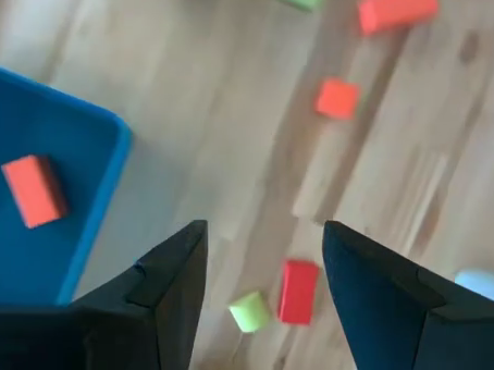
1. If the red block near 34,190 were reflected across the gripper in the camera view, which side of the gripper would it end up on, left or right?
right
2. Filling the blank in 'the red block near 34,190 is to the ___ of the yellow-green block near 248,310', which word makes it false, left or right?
right
